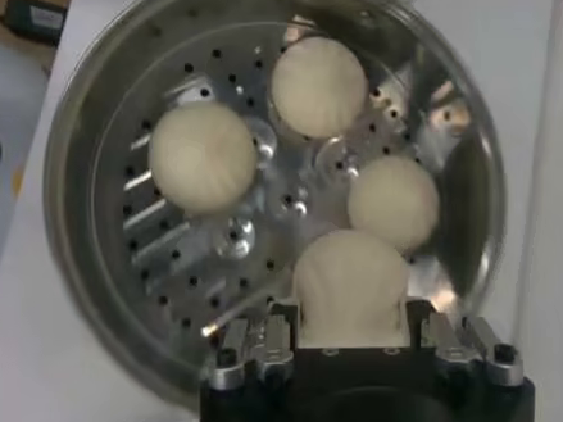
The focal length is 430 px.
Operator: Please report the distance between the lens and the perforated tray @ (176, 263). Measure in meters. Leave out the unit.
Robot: 0.319
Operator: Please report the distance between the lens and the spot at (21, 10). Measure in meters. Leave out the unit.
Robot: 1.109
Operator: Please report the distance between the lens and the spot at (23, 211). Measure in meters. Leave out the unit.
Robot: 0.448
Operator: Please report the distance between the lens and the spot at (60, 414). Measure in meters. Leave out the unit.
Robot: 0.434
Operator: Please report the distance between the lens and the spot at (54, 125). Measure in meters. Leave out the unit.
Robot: 0.248
